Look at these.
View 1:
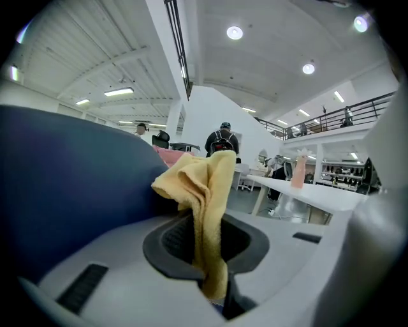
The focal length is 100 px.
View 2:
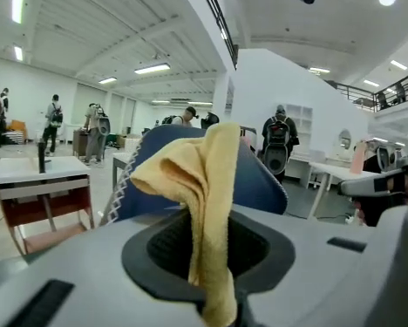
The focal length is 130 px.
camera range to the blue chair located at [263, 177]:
36 cm
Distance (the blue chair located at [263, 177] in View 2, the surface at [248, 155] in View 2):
8 cm
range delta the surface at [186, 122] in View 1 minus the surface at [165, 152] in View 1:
208 cm
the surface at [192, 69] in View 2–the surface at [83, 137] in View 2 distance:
355 cm
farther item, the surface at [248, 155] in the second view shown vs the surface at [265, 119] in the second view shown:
the surface at [265, 119] in the second view shown
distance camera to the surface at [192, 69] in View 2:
305 cm
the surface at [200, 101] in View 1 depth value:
335 cm
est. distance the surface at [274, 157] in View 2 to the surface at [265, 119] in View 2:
177 cm
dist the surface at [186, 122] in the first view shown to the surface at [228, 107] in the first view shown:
171 cm
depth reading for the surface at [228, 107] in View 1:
339 cm
